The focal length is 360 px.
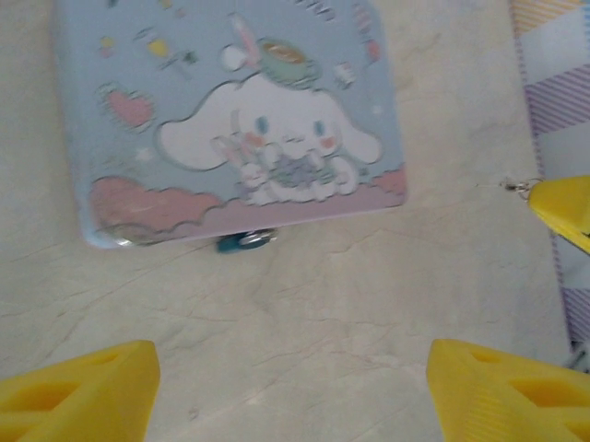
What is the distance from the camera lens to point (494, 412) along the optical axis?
2.56 inches

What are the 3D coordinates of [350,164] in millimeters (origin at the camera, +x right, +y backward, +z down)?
(33, -195, -31)

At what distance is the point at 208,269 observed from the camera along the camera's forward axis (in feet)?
0.718

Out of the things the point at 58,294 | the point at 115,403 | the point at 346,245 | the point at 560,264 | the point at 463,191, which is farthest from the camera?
the point at 560,264

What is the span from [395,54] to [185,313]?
0.317m

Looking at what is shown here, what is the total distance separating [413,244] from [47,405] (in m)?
0.319

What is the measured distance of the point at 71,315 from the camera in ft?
0.571

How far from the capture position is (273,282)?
24.5cm

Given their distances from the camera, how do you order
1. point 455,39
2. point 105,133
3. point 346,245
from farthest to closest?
point 455,39 → point 346,245 → point 105,133

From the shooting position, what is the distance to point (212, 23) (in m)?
0.153

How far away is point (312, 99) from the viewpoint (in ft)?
0.601

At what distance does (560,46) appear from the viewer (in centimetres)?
57.5

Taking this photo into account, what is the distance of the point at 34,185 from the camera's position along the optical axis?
171 millimetres

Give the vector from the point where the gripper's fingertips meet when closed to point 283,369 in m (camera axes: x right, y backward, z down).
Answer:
(-0.005, -0.149, 0.064)

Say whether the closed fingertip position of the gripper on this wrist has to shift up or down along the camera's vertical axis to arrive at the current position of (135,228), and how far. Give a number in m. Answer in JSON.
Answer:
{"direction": "up", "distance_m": 0.033}

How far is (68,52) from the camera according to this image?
12.1 centimetres

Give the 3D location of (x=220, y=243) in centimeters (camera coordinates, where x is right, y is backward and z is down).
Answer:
(-4.2, -22.1, 1.3)

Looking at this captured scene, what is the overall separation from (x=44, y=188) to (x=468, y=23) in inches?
20.74

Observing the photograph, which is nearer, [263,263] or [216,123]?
[216,123]

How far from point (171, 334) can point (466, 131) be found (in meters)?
0.402

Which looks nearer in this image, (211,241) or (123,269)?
(123,269)

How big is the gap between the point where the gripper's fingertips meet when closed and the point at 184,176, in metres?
0.081

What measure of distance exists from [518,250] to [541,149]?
0.239 m

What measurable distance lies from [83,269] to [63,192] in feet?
0.129

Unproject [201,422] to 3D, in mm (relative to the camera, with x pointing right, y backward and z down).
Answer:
(-50, -205, 114)

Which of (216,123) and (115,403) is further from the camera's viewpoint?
(216,123)

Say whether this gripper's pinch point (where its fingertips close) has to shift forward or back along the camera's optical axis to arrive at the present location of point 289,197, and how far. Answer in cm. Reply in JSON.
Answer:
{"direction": "forward", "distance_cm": 7.5}
